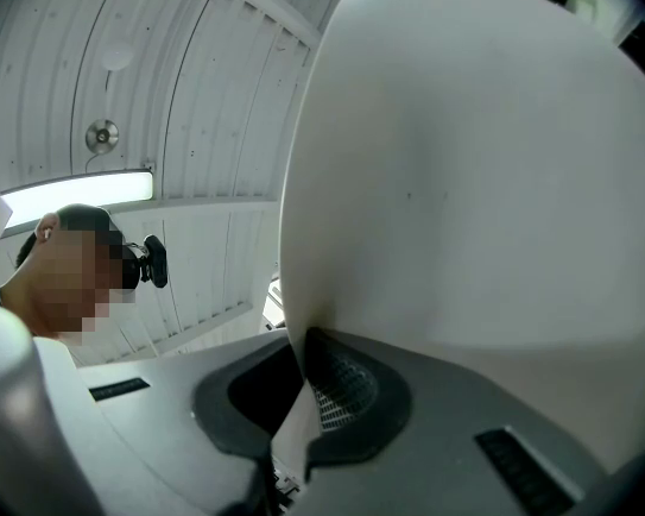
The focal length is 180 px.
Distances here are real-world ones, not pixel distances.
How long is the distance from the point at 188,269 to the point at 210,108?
1.652 meters

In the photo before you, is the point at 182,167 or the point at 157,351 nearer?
the point at 182,167

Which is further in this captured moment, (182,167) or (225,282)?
(225,282)

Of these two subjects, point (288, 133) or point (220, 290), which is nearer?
point (288, 133)

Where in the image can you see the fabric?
(475, 180)

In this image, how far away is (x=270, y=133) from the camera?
5.309 feet

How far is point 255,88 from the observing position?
1.181m

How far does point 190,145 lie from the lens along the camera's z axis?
110.1 cm

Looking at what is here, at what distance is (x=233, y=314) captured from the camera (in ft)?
9.004

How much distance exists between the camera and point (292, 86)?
1.413 m

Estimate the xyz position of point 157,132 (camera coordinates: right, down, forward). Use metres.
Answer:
(-1.216, -0.910, 0.829)

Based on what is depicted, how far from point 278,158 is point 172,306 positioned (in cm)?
220.8

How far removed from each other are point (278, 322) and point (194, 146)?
547.5 centimetres

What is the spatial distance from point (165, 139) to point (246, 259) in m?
1.781

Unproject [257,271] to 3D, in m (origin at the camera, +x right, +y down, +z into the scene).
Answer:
(-1.012, 0.222, 2.682)

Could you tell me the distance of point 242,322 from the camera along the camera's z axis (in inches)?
121.74

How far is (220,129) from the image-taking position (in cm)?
120.7

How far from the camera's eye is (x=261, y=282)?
276.5cm
